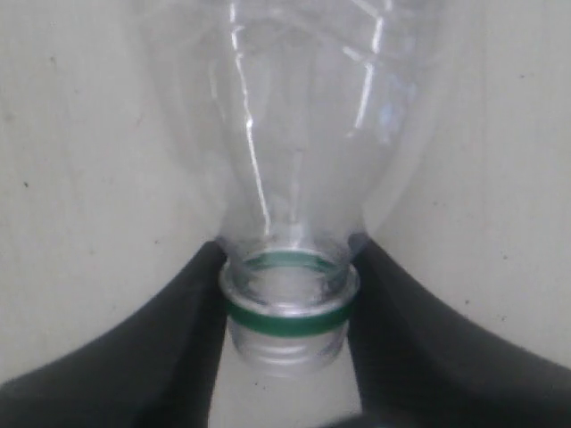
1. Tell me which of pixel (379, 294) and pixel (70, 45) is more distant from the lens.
pixel (70, 45)
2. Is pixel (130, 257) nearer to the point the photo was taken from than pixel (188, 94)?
no
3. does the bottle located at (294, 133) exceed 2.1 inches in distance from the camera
yes
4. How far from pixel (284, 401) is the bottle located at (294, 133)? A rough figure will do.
about 4 inches
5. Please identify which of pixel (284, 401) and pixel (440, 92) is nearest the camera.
pixel (440, 92)
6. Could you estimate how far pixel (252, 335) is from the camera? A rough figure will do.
about 4 inches
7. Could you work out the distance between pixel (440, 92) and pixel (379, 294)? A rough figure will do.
about 2 inches
